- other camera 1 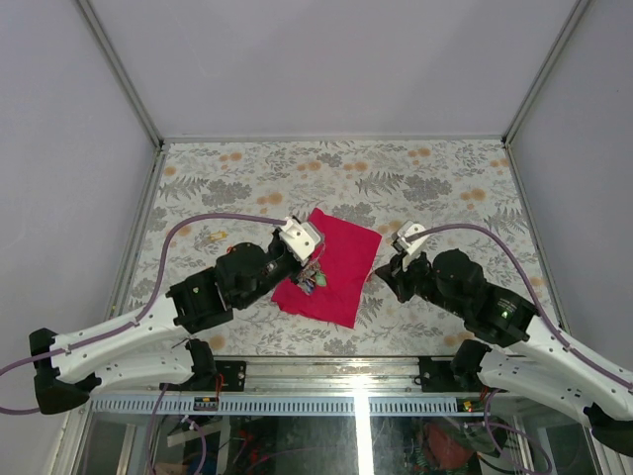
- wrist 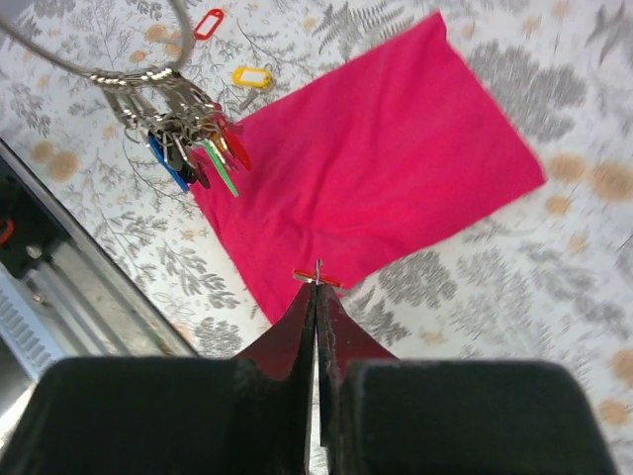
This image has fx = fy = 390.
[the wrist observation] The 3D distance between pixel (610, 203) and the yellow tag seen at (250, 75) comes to 38.3cm.
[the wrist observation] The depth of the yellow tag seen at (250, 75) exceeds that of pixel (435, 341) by 10.6cm.
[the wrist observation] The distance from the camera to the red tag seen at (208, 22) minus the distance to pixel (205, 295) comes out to 9.5cm.
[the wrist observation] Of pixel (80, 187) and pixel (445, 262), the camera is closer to pixel (445, 262).
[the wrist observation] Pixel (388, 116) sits 38.0cm from the camera.
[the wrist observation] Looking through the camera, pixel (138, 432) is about 3.1cm away.
